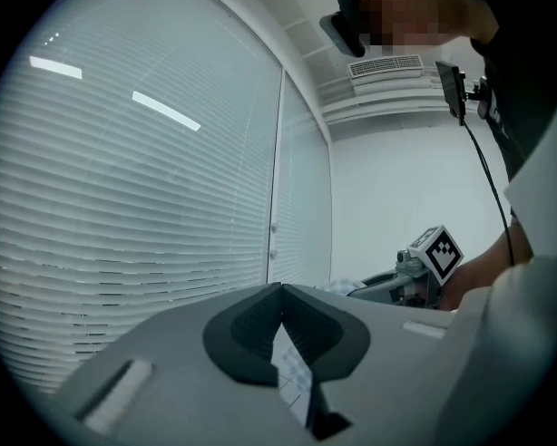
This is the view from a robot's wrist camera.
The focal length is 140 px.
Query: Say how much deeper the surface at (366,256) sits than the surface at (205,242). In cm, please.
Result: About 100.5 cm.
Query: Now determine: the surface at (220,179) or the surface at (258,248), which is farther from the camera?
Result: The surface at (258,248).
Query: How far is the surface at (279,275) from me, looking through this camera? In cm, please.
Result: About 59.3 cm.
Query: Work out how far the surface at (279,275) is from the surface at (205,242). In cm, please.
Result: About 37.4 cm.
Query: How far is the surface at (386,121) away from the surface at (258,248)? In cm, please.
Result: About 238.9 cm.
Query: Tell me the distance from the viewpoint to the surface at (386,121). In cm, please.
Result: About 134.3 cm.
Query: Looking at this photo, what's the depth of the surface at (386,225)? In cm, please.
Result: About 126.5 cm.
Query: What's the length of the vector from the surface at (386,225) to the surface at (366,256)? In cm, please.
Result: About 40.7 cm.
